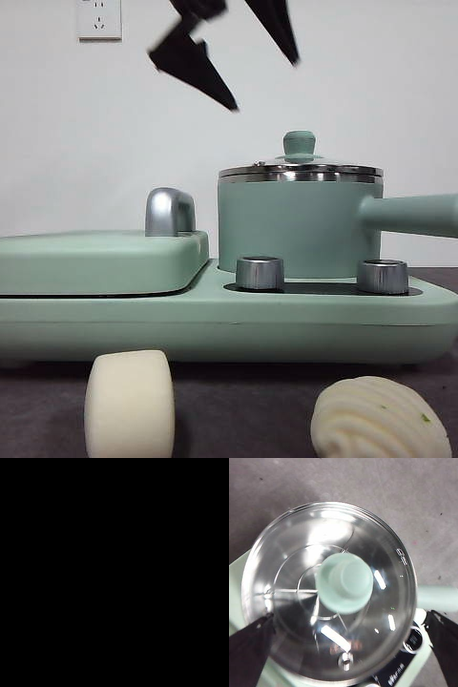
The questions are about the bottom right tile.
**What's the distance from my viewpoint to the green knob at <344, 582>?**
The camera is separated from the green knob at <344, 582> by 0.168 m.

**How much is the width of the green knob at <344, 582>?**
The physical width of the green knob at <344, 582> comes out to 0.044 m.

